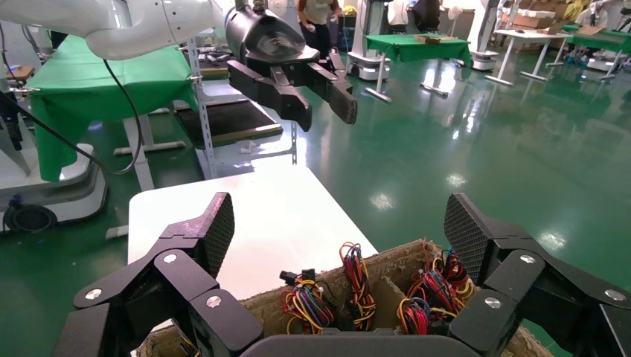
Prompt: Which is at a greater distance from the camera, the spot at pixel [360, 318] or the spot at pixel [208, 193]?
Response: the spot at pixel [208, 193]

Prompt: How far off is the spot at pixel [341, 310] from whoever took this picture?
Response: 41.8 cm

Prompt: How far does the camera sit from the spot at pixel [354, 320]?
Response: 41.6 cm

Prompt: For the log: distance between the spot at pixel [341, 310] and the spot at pixel [208, 193]?
Response: 59.5 cm

